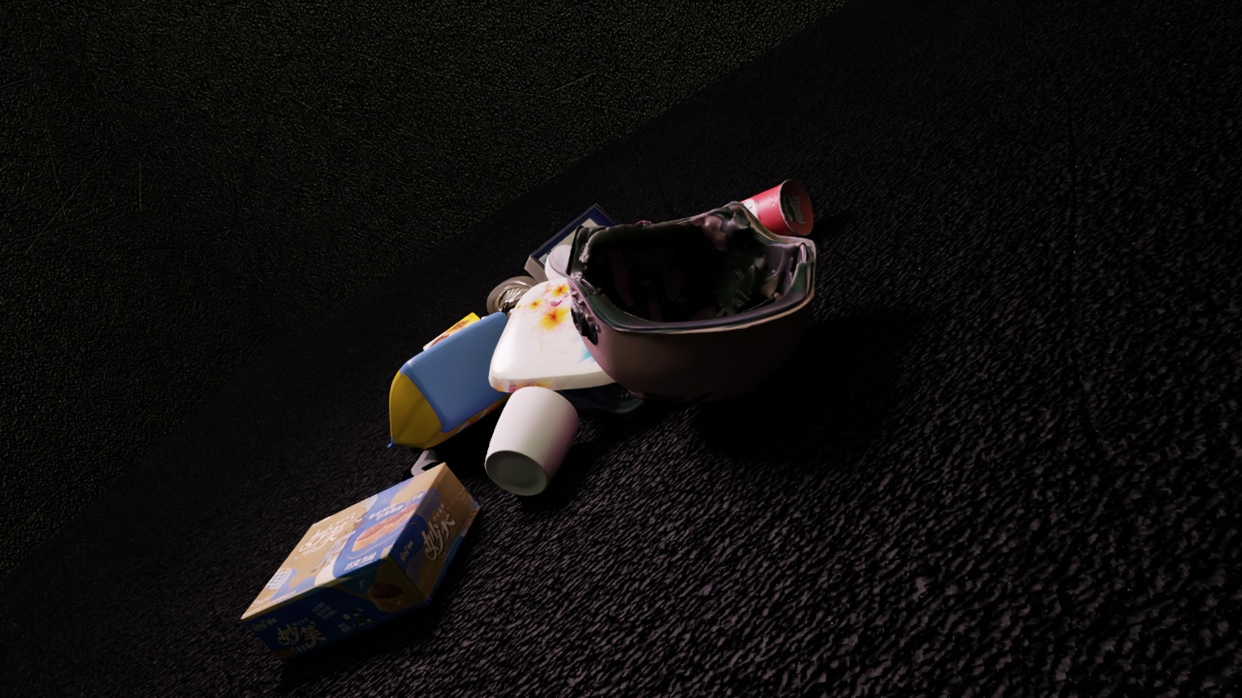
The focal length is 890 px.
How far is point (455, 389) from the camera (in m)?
1.101
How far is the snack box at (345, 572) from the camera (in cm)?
92.1
